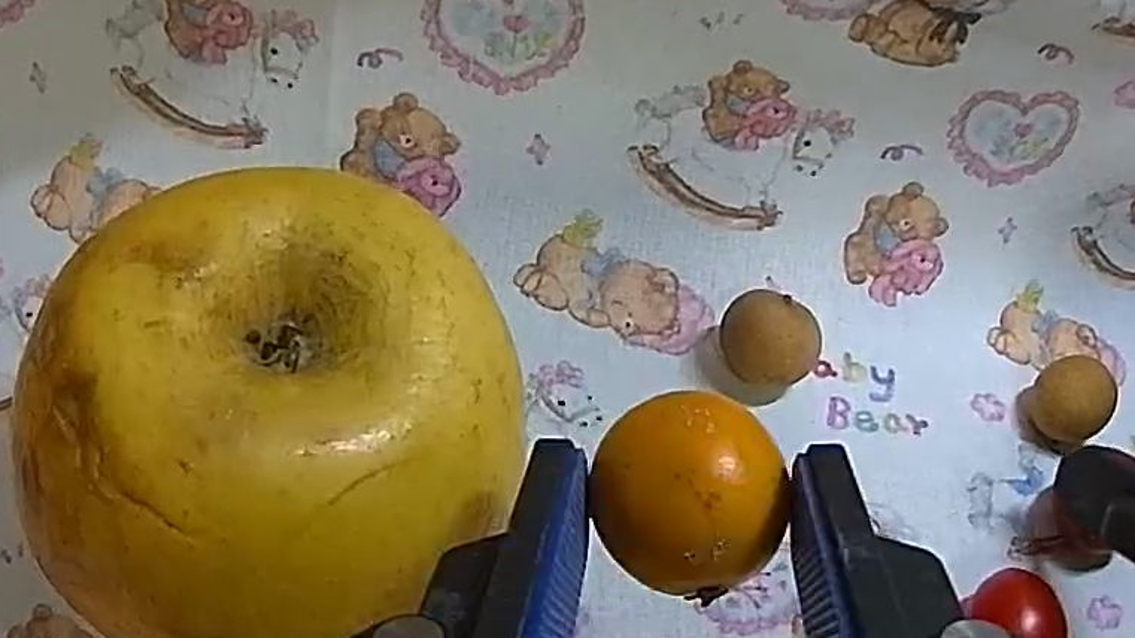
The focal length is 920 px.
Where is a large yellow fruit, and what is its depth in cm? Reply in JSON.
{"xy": [264, 404], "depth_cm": 11.1}
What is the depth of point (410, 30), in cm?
20.1
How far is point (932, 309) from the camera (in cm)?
25.2
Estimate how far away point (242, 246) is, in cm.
12.4
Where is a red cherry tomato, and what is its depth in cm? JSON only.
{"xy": [1010, 599], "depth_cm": 17.6}
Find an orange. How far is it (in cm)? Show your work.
Position in the image: (686, 471)
Edges: (635, 406), (741, 581)
Size in pixels = √((741 - 635)² + (581 - 406)²) = 205 px
Actual size ≈ 2.8 cm
Distance = focal length × actual size / size in pixels = 920 × 2.8 / 205 = 12.6 cm
